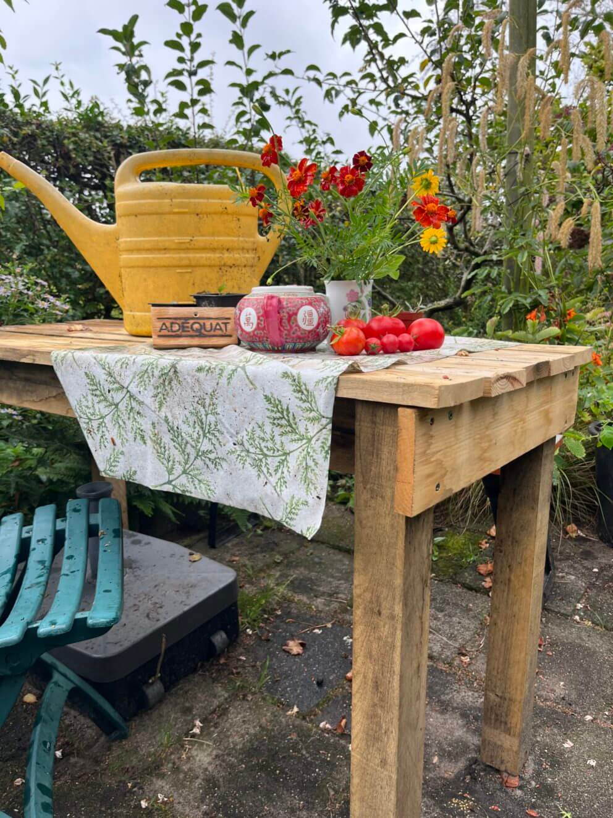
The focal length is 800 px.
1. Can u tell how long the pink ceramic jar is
I'd guess 0.15 meters.
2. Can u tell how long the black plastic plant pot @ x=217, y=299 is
I'd guess 0.09 meters.
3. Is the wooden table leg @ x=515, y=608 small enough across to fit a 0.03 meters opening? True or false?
False.
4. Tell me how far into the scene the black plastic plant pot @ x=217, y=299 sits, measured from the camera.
I'd say 1.40 meters.
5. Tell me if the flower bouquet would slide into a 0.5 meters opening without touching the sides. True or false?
True.
